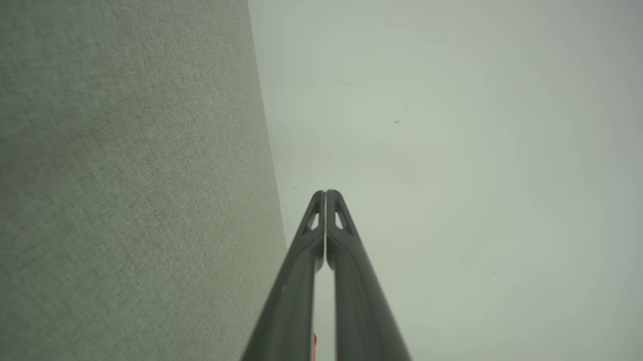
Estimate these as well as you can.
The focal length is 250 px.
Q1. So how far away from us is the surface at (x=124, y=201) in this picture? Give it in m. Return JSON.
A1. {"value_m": 0.150}

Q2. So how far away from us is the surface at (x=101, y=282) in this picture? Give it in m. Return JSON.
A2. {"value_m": 0.136}

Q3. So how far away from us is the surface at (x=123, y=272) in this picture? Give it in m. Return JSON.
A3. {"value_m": 0.150}

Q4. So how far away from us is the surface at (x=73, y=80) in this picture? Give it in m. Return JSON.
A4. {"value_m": 0.121}

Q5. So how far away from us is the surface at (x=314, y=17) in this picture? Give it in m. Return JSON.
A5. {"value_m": 0.435}

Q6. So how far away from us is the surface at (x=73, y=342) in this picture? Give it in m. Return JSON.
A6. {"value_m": 0.120}

